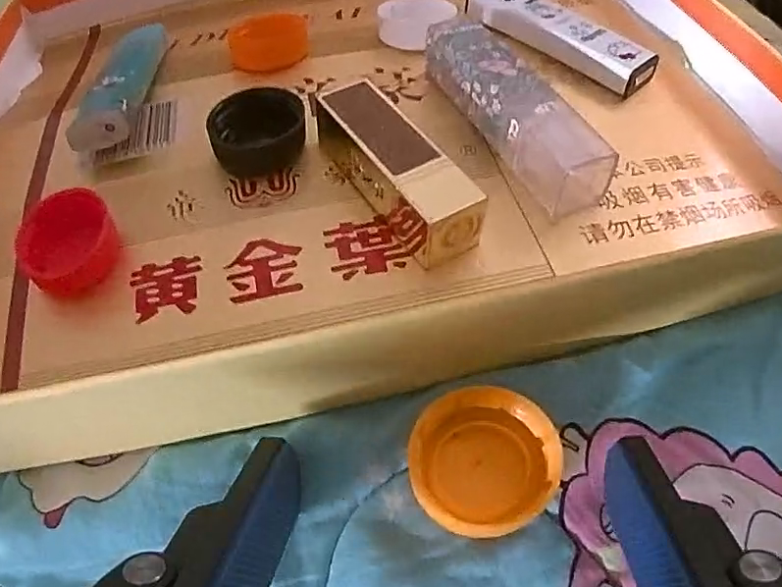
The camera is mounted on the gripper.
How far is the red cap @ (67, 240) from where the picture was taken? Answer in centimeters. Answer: Depth: 14.8 centimeters.
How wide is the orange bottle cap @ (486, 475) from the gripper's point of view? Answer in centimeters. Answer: It's about 3.1 centimeters across.
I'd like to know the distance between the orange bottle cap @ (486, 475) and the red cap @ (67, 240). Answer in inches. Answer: That's roughly 5.2 inches.
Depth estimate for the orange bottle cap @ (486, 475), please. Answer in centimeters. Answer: That's 12.0 centimeters.
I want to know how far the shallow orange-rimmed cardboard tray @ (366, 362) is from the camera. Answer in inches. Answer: Maybe 4.5 inches.
